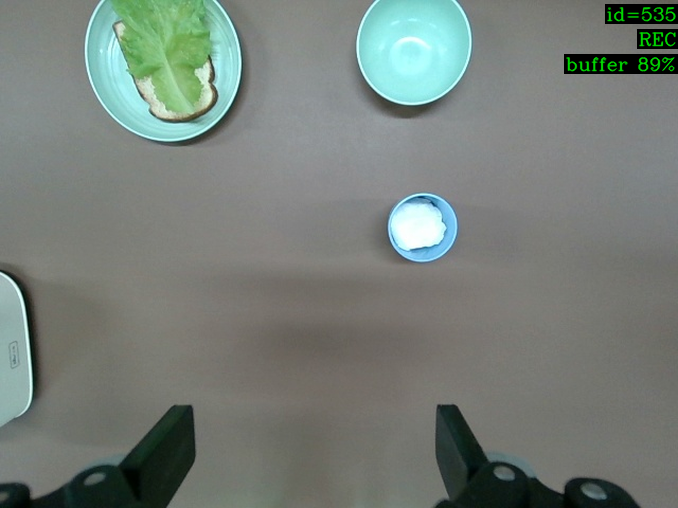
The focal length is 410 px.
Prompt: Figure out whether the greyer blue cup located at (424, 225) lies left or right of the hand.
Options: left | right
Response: right

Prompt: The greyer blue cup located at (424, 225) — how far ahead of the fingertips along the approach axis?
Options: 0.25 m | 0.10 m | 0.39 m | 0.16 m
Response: 0.39 m

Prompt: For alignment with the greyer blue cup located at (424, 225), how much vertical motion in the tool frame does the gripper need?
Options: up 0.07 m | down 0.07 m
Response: up 0.07 m

